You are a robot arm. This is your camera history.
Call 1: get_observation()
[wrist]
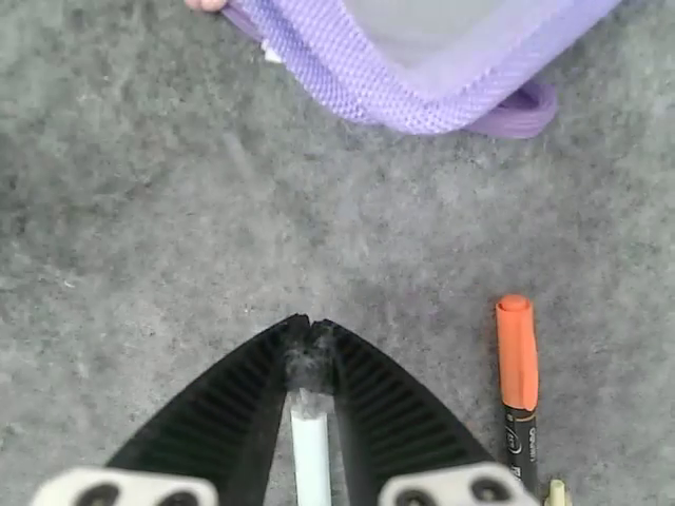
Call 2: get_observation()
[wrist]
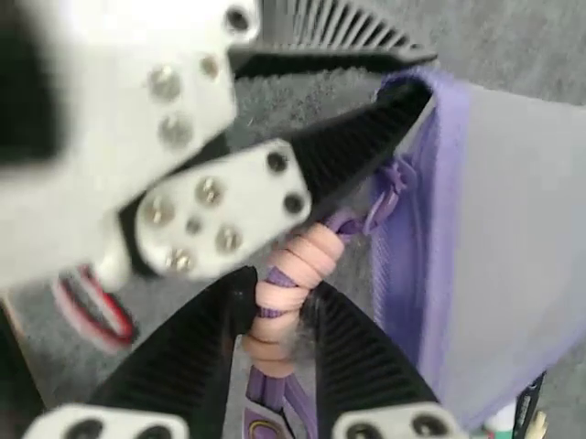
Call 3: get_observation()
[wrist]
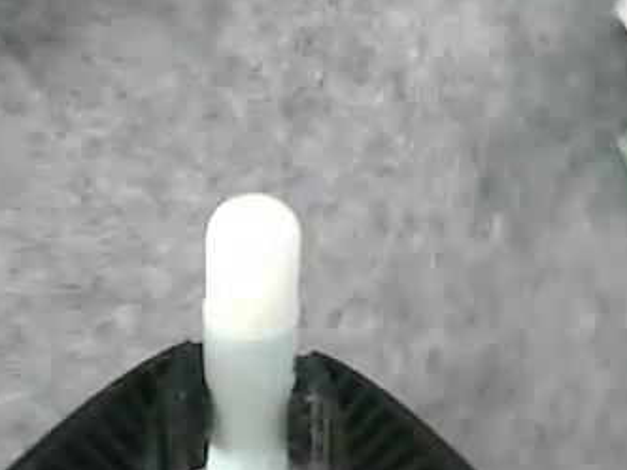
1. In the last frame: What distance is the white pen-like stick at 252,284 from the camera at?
11.6 centimetres
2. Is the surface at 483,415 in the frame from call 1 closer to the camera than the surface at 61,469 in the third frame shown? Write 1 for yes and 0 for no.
0
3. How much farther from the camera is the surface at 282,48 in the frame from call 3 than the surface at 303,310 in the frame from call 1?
2.6 centimetres
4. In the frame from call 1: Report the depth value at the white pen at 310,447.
16.5 centimetres
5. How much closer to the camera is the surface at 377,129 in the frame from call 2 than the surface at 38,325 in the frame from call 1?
2.7 centimetres
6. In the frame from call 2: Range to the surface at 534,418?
29.9 centimetres
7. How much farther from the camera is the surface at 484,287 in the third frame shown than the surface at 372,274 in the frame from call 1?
5.2 centimetres
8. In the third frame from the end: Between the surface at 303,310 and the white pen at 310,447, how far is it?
4.8 centimetres
